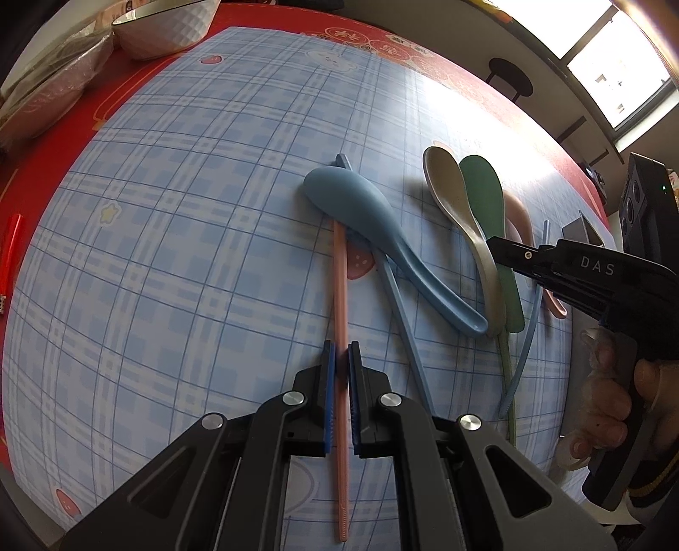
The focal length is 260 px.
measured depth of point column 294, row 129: 6.7 in
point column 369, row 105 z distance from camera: 8.1 in
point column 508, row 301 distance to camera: 6.3 in
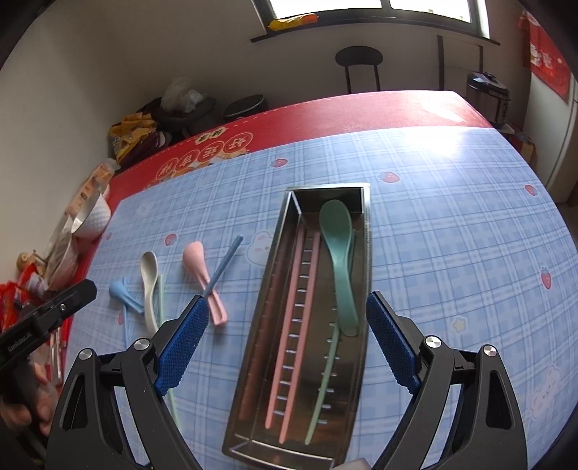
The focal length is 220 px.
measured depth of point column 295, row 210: 10.4 in
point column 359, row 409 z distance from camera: 5.7 in
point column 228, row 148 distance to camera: 18.0 in
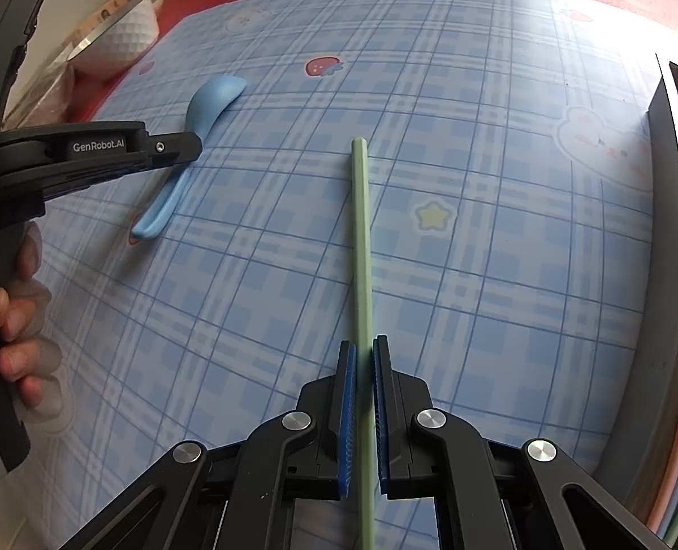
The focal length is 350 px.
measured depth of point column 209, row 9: 14.0 in
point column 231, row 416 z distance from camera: 5.3 in
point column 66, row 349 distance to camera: 7.1 in
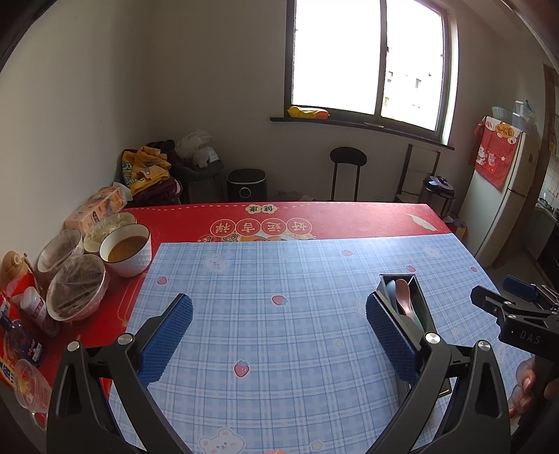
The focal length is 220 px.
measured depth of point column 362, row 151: 52.3 in
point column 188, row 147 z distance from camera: 40.5 in
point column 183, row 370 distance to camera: 11.0 in
